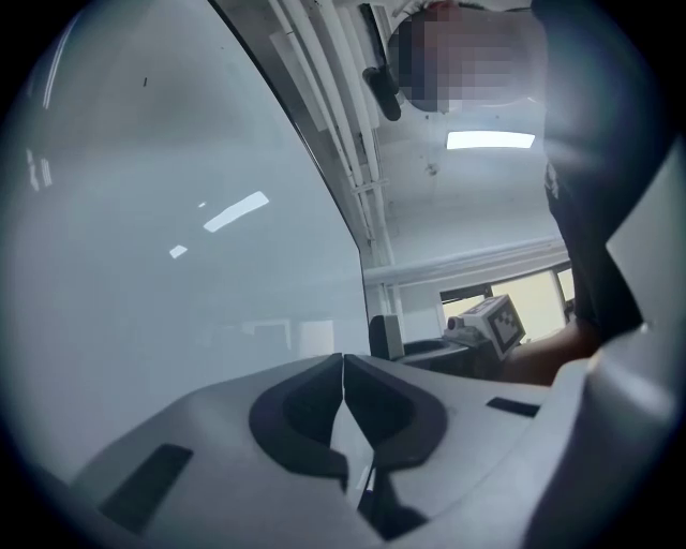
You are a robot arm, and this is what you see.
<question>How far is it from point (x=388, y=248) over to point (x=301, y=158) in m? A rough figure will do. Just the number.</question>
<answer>2.0</answer>
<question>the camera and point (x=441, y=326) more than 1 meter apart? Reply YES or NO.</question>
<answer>YES.</answer>
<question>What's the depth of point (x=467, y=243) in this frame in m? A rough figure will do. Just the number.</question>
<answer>2.3</answer>
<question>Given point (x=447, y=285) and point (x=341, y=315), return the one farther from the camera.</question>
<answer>point (x=447, y=285)</answer>
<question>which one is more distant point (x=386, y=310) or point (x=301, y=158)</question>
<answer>point (x=386, y=310)</answer>
